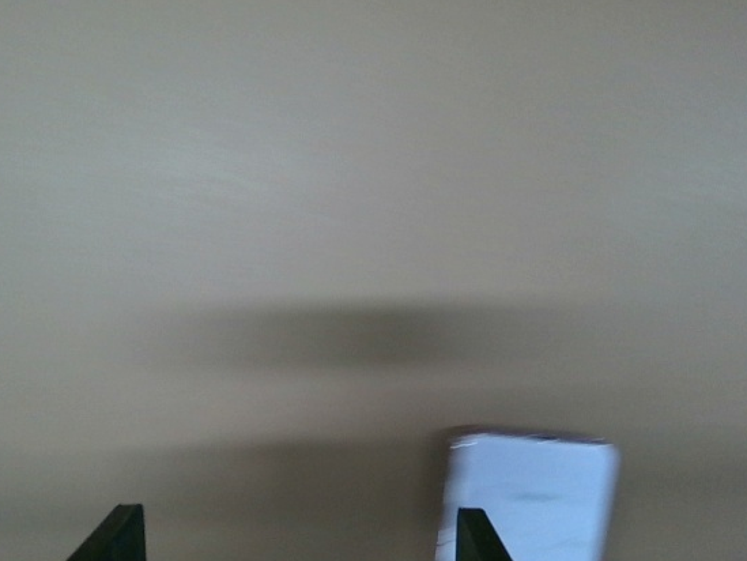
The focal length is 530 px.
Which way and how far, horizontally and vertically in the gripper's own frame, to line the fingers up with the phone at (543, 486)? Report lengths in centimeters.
It's 11.2 centimeters to the right and 2.8 centimeters down.
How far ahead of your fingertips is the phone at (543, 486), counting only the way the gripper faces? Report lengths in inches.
Close to 3.6 inches.
